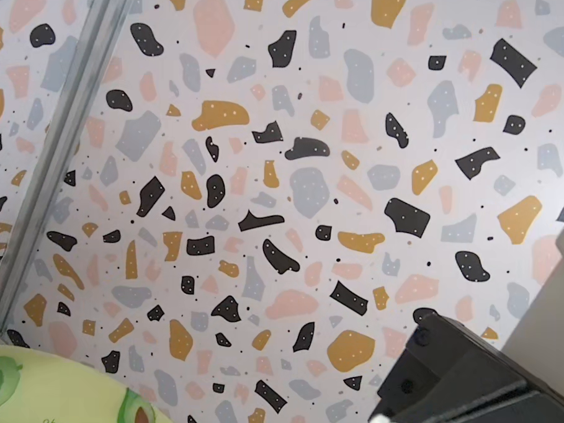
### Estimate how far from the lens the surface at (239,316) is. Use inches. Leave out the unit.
22.7

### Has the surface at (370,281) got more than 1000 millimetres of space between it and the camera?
No

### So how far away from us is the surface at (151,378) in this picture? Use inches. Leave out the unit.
23.7

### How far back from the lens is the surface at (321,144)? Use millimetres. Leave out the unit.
541

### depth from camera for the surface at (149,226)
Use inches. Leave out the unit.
22.5

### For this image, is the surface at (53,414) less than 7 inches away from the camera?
No

